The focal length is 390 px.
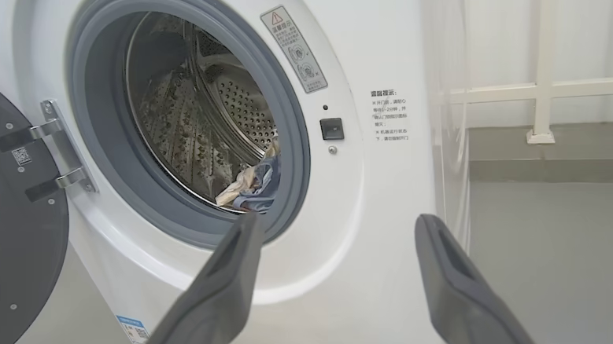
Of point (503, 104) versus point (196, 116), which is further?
point (503, 104)

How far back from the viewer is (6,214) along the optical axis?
1.544 ft

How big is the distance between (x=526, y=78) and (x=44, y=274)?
1.042m

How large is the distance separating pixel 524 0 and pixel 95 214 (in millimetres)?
972

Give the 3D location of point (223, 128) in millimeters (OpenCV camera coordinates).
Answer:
(-162, -85, 755)

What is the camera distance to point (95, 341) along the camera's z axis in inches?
31.97

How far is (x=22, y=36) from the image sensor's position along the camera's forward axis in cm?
44.6

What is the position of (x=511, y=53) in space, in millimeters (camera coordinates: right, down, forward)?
(500, -291, 908)

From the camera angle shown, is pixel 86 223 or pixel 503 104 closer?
pixel 86 223

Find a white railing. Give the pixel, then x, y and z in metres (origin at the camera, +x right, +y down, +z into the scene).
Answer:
[611,87], at (0.712, -0.197, 0.846)

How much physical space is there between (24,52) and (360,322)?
0.506 meters

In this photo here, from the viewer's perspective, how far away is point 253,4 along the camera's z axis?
328 mm

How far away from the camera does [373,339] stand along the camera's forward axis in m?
0.445

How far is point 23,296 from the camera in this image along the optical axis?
19.70 inches

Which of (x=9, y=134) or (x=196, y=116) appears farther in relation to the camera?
(x=196, y=116)

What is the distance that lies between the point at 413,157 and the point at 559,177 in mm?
760

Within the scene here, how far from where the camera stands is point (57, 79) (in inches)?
18.48

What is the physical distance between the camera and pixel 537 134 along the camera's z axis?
92.7cm
